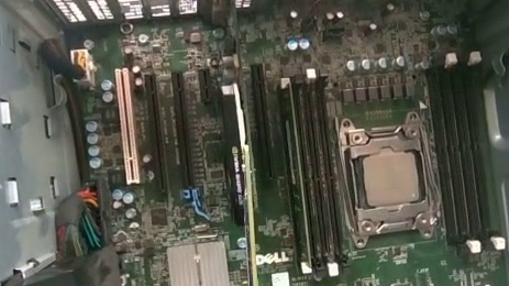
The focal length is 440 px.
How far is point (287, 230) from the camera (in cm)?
34.2
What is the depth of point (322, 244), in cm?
33.9
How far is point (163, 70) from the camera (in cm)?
33.7
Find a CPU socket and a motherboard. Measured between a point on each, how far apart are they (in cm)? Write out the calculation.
CPU socket: at (391, 193), depth ≈ 34.2 cm
Motherboard: at (372, 242), depth ≈ 34.7 cm
Gap in the image plane ≈ 4.2 cm
Depth gap = 34.7 − 34.2 = 0.5 cm
Total distance = √(gap in the image plane² + depth gap²) = √(4.2² + 0.5²) = 4.2 cm
